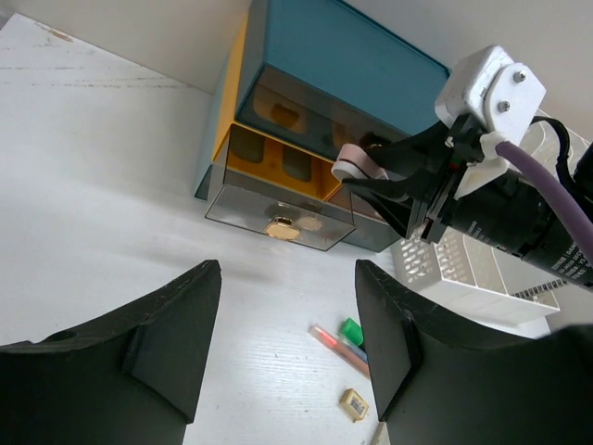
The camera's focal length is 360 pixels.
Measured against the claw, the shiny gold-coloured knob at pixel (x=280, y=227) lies left.
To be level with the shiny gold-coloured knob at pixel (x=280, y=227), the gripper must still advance 15.9 centimetres.
